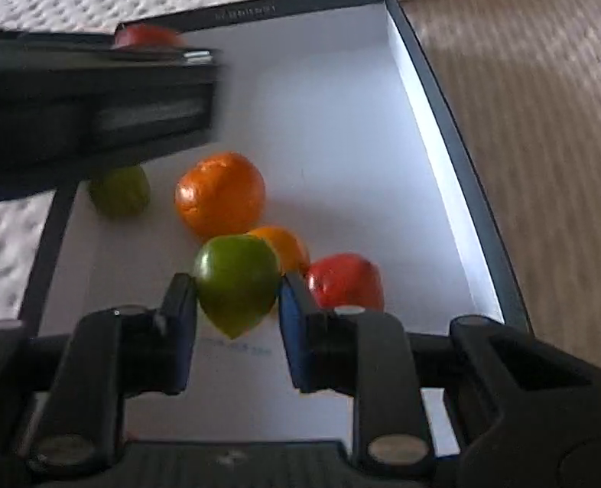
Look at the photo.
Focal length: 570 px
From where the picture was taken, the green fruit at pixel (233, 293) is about 5.7 inches away.
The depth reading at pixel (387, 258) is 9.6 inches.
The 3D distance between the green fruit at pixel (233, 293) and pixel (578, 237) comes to 6.8 inches.
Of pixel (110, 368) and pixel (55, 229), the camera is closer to pixel (110, 368).
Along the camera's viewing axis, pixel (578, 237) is 9.4 inches out.
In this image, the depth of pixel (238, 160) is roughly 9.6 inches.
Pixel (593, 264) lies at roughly 9.0 inches from the camera.
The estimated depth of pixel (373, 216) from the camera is 10.2 inches.
